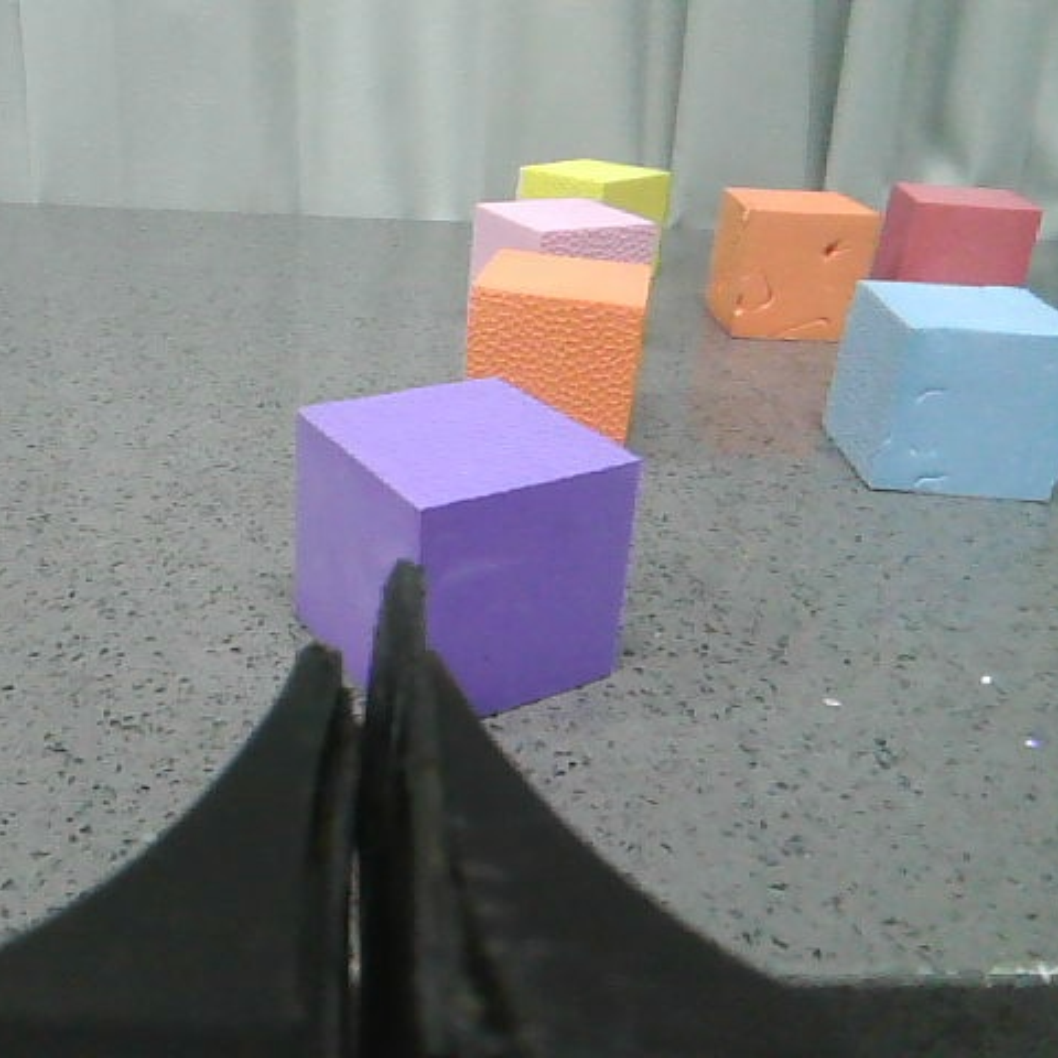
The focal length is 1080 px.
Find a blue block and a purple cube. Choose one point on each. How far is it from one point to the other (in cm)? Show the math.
Blue block: pixel (955, 386), depth ≈ 35.9 cm
Purple cube: pixel (466, 538), depth ≈ 22.8 cm
Difference in the image plane ≈ 17.6 cm
Depth difference = 35.9 - 22.8 = 13.1 cm
Total distance = √(difference in the image plane² + depth difference²) = √(17.6² + 13.1²) = 21.9 cm
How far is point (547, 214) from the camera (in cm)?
49.0
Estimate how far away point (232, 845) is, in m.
0.073
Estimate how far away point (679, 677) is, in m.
0.271
